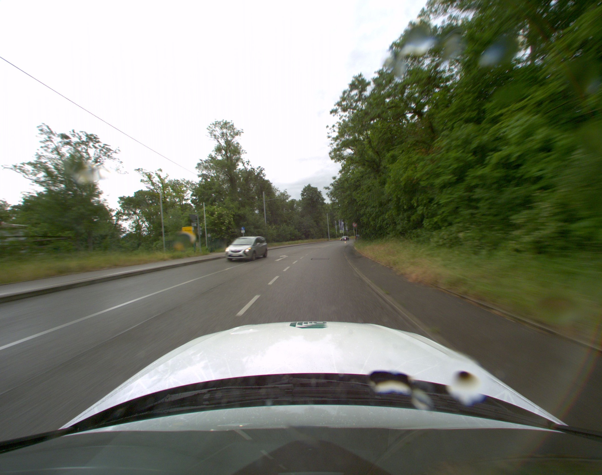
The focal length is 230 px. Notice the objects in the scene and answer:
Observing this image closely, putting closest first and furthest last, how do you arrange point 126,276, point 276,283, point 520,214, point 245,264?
point 520,214, point 276,283, point 126,276, point 245,264

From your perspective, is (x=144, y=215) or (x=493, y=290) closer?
(x=493, y=290)

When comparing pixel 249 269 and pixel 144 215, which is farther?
pixel 144 215

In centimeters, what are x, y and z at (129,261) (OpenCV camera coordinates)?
(-1011, 144, 1293)

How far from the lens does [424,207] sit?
9825 millimetres

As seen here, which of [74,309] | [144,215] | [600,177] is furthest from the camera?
[144,215]

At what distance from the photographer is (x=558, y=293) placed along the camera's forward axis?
3063 millimetres

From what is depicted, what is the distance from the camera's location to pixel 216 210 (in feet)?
97.8

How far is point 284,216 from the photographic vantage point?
63.5 metres

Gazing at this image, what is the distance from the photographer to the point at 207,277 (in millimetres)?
8746

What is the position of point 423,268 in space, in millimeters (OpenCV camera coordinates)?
(3239, 885, 6149)

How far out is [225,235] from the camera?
3004 cm

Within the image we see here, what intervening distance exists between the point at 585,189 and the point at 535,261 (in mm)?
1518

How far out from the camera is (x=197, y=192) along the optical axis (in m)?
44.6

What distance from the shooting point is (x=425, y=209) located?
9632 mm

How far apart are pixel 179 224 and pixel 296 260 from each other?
2798 centimetres

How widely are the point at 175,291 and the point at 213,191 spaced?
130 ft

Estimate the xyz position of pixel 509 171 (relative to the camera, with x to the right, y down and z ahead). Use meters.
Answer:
(6.04, -1.90, 6.67)

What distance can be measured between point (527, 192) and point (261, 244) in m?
13.9

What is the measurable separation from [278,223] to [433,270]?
185 ft

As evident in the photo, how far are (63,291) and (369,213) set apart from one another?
17711 millimetres

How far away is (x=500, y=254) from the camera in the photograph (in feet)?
17.6

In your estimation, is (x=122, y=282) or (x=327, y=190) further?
(x=327, y=190)
